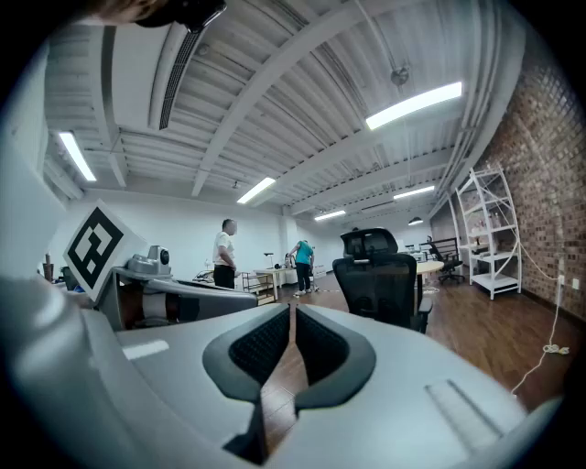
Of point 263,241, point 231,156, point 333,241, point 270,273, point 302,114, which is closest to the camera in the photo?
point 302,114

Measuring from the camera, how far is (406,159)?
102.40 inches

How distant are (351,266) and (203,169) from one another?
274.1 cm

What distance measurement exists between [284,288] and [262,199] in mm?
2947

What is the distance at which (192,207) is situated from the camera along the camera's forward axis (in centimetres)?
290.3

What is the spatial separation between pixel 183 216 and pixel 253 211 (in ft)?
6.483

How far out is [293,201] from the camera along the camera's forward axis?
4816mm

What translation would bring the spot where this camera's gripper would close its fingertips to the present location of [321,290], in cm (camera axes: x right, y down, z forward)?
(77.1, 157.5, 369.7)

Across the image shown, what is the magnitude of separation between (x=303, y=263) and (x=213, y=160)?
9.530 ft

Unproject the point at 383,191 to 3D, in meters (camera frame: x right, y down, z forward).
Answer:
(3.247, -1.585, 4.499)

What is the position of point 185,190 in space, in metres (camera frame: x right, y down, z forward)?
(-2.689, -1.092, 2.769)

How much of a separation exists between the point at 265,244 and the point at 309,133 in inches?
130.75

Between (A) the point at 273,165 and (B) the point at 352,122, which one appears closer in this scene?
(B) the point at 352,122

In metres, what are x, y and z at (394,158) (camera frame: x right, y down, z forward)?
(2.337, -1.796, 2.621)

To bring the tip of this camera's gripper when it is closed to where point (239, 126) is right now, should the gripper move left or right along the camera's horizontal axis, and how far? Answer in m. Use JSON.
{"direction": "left", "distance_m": 0.845}

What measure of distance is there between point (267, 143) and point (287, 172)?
0.934 m

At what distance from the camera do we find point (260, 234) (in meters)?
4.262

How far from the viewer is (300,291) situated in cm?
347.5

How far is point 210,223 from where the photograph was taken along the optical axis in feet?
10.480

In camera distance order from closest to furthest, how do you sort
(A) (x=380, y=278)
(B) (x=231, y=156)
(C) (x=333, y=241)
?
(A) (x=380, y=278)
(B) (x=231, y=156)
(C) (x=333, y=241)

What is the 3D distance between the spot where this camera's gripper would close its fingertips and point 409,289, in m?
0.784

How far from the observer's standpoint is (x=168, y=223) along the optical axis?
2468 mm

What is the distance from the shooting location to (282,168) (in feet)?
9.561

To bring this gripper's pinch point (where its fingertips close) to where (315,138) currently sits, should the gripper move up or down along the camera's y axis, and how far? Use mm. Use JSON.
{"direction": "up", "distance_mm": 1745}

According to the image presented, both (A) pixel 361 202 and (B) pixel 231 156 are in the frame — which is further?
(A) pixel 361 202

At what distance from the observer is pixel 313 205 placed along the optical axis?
4459mm

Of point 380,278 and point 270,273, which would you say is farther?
point 270,273
